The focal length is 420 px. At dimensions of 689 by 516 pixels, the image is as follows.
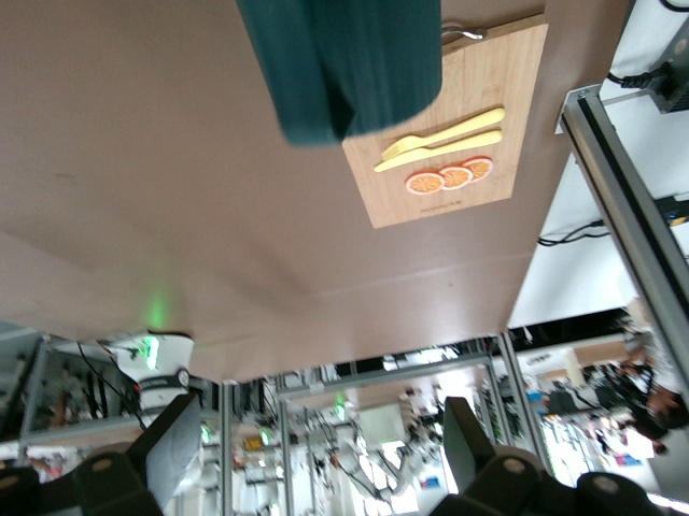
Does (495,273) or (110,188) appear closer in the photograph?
(110,188)

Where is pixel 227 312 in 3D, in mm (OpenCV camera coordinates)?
(-303, 125, 1051)

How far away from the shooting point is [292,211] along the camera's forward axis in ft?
2.248

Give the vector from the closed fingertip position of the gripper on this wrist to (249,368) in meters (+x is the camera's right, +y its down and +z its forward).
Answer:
(-0.371, 0.346, 1.446)

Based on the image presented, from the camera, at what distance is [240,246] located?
76.9cm

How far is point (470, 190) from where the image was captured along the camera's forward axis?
675 millimetres

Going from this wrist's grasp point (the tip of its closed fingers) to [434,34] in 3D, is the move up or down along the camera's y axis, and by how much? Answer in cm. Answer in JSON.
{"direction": "up", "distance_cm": 14.9}

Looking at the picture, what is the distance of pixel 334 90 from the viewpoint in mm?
153

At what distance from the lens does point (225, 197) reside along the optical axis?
628 mm

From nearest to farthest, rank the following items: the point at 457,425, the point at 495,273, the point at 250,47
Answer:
the point at 457,425 → the point at 250,47 → the point at 495,273

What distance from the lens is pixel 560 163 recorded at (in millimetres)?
663

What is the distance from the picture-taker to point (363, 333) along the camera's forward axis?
139.8cm

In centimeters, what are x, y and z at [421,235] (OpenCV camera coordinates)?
(14.5, -5.3, 82.4)

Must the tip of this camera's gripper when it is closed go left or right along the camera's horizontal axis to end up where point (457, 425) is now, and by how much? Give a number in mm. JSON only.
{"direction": "right", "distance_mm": 45}

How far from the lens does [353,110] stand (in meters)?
0.159

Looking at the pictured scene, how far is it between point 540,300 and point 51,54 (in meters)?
1.354

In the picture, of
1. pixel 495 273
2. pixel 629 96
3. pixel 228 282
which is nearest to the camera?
pixel 629 96

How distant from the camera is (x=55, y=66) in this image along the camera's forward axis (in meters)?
0.404

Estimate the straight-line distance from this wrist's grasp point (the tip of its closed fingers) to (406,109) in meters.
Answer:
0.128

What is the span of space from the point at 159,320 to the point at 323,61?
3.382ft

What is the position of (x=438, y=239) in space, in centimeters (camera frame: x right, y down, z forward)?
(18.5, -4.8, 84.9)

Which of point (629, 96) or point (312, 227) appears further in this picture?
point (312, 227)

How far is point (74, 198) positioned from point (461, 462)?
639 millimetres

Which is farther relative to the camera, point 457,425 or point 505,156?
point 505,156

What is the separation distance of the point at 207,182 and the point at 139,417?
0.751 m

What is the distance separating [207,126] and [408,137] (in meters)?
0.249

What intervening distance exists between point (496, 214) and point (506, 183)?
4.93 inches
